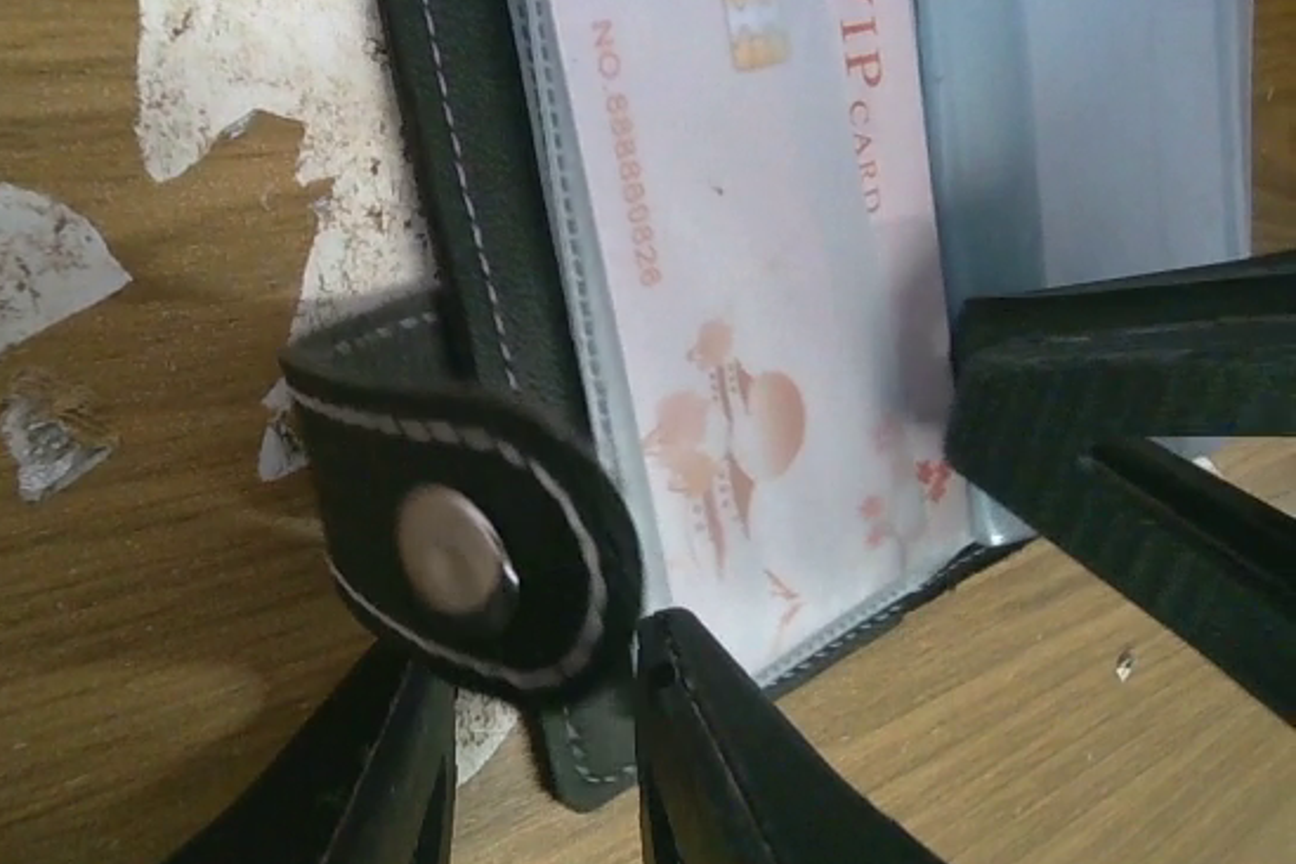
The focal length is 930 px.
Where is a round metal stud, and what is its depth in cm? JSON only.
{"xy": [454, 558], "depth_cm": 6.6}
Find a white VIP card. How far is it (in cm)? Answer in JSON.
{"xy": [747, 282], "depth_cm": 10.4}
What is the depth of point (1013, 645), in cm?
15.3
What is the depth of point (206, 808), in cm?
8.7
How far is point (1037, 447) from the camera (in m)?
0.107
